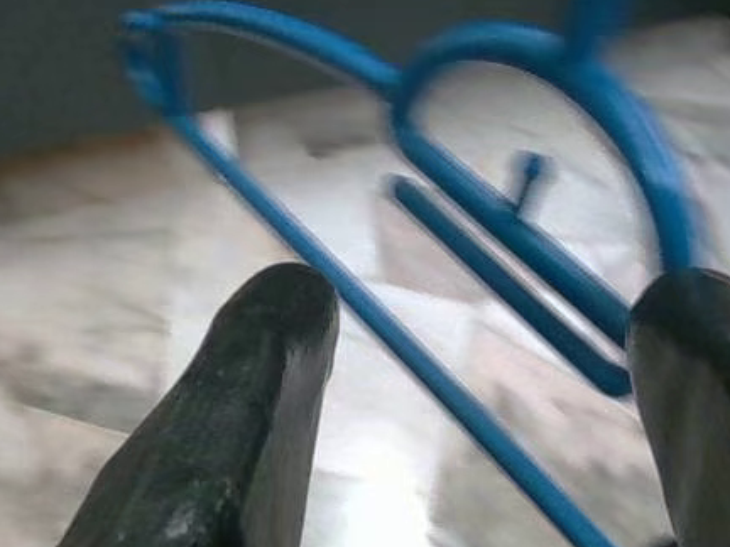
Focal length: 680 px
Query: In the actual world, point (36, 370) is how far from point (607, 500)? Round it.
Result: Around 0.74 metres.
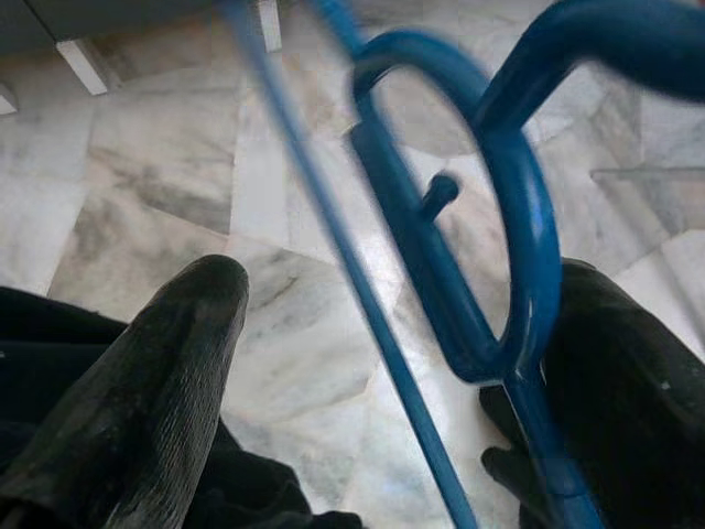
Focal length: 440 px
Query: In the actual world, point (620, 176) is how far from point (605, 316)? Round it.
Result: Around 1.02 metres.
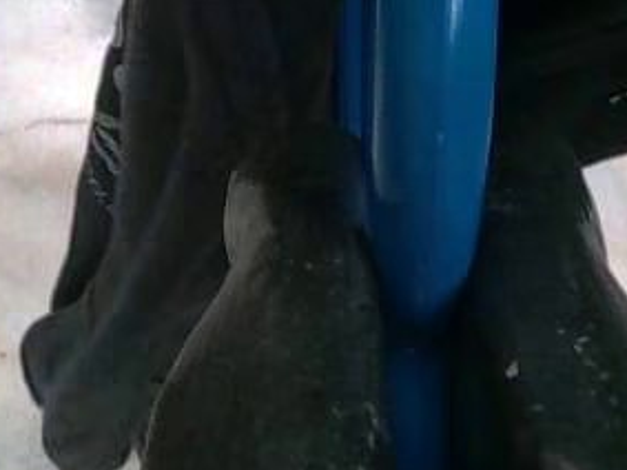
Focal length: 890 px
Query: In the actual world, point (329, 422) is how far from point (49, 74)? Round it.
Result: Around 0.81 metres.
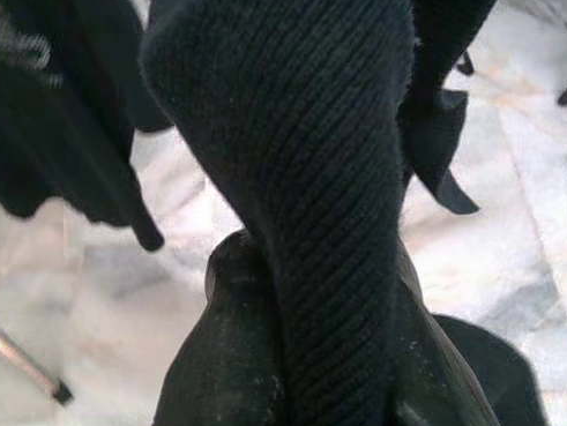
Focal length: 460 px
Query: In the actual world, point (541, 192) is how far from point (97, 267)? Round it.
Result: Around 0.87 metres.
